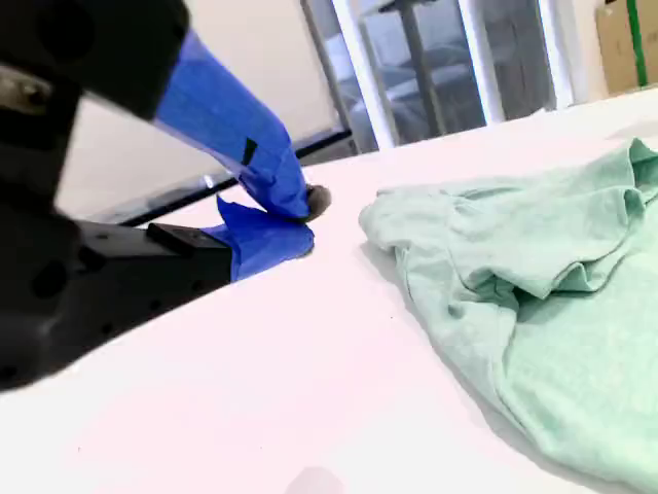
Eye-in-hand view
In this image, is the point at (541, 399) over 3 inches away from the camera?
yes
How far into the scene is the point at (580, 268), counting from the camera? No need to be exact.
~5 inches
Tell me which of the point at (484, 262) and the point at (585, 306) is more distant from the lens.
the point at (484, 262)
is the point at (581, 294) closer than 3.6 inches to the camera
no
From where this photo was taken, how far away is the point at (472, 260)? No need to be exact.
~6 inches
